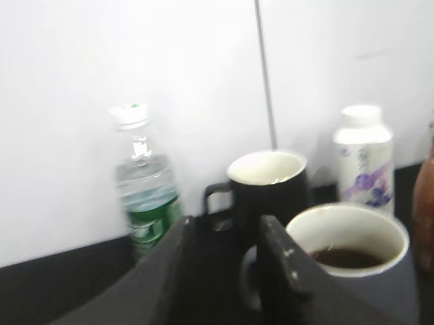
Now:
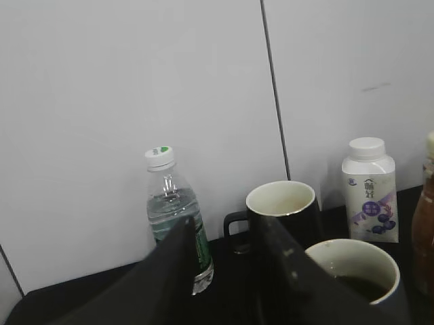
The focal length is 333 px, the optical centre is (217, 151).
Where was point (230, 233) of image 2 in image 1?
[210, 207]
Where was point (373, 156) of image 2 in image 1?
[368, 123]
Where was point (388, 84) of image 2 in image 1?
[384, 53]
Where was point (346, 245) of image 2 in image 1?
[342, 213]
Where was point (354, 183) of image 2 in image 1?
[347, 154]
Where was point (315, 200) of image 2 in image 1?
[304, 170]
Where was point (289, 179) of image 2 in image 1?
[275, 152]
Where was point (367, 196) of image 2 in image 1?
[361, 168]
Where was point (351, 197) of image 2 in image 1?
[343, 170]
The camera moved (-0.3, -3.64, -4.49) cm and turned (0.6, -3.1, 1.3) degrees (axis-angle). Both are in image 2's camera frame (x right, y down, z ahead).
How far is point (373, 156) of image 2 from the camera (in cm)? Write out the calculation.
In image 1: (368, 123)
Lens distortion: small
Corrected for the turn = (368, 123) rotated by (-0.6, 3.1, -1.3) degrees = (389, 122)
Parallax in y = 122 - 156 = -34 px
Pixels from centre = 122 - 151 = -29 px
Depth = (focal length · move down - pixels from centre · move ahead) / parallax = (333 · (-3.64) - (-29) · (-4.49)) / (-34) = (-1212.12 - 130.21) / (-34) = -1342.33 / (-34) = 39.5 cm
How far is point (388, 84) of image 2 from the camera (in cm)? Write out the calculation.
In image 1: (384, 53)
Lens distortion: small
Corrected for the turn = (384, 53) rotated by (-0.6, 3.1, -1.3) degrees = (404, 50)
Parallax in y = 50 - 84 = -34 px
Pixels from centre = 50 - 151 = -101 px
Depth = (focal length · move down - pixels from centre · move ahead) / parallax = (333 · (-3.64) - (-101) · (-4.49)) / (-34) = (-1212.12 - 453.49) / (-34) = -1665.61 / (-34) = 49.0 cm
